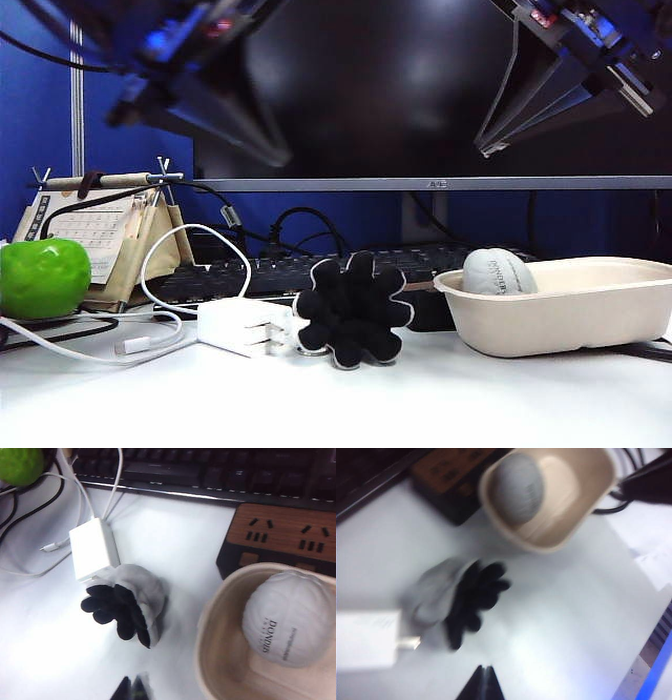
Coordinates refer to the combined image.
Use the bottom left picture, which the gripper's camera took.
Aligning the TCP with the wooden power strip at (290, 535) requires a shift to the right.
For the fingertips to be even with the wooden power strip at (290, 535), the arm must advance 14.4 centimetres.
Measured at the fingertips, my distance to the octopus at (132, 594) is 12.0 centimetres.
